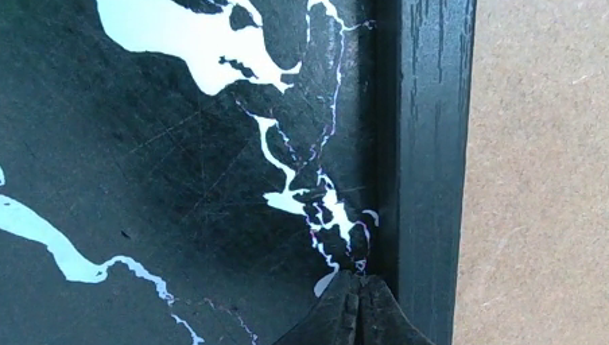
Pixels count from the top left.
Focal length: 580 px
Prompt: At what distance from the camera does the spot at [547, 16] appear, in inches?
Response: Around 4.8in.

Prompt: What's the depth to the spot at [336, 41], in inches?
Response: Around 4.8in.

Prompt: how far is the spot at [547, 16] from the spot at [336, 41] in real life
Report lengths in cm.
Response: Around 4.5cm.

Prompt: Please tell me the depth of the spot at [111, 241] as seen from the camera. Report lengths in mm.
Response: Around 131mm.

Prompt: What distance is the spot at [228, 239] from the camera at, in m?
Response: Around 0.136m.

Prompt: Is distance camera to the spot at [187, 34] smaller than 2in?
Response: Nope.

